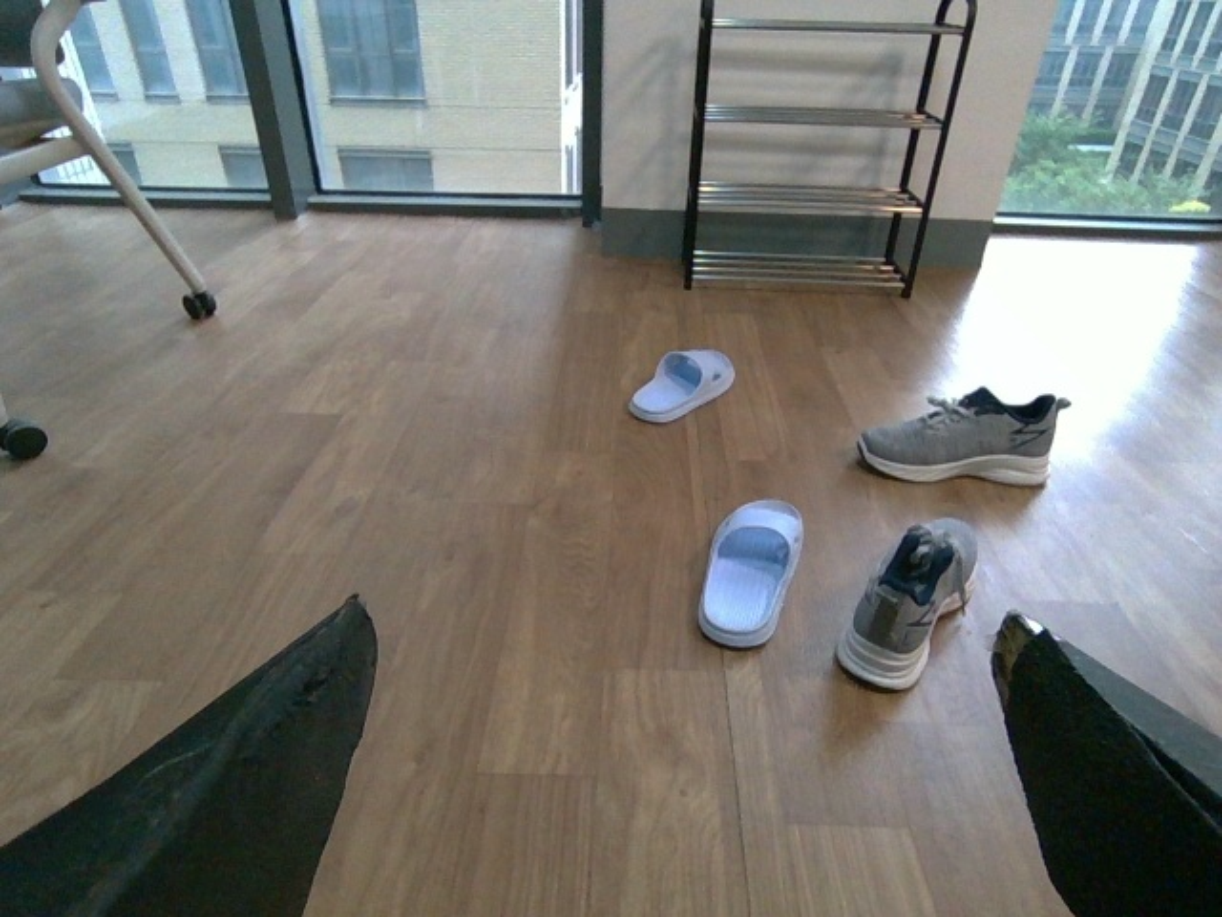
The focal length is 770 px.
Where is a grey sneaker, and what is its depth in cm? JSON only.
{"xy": [978, 438], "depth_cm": 100.8}
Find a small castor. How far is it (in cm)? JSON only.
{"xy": [201, 304], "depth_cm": 148.9}
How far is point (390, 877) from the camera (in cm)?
58.1
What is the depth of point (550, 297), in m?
1.620
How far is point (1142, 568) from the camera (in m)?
0.893
